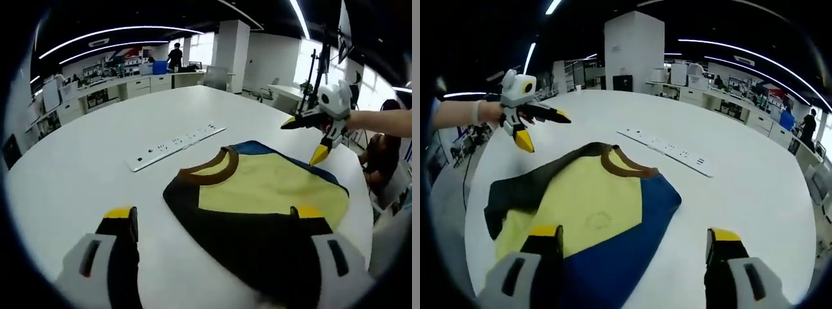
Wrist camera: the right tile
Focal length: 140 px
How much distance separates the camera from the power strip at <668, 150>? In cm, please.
32.1 cm
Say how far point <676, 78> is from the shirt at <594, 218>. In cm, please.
237.9 cm
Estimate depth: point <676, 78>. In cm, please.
184.5 cm
